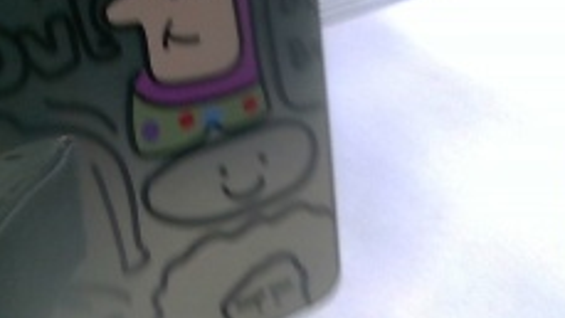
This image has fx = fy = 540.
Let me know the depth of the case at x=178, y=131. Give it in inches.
4.8 in
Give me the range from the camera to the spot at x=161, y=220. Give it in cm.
12.8 cm
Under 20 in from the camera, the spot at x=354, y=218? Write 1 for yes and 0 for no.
1
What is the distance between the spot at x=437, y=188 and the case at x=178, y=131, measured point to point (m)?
0.147 m
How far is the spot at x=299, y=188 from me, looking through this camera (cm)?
14.1 cm
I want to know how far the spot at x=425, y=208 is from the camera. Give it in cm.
22.7 cm
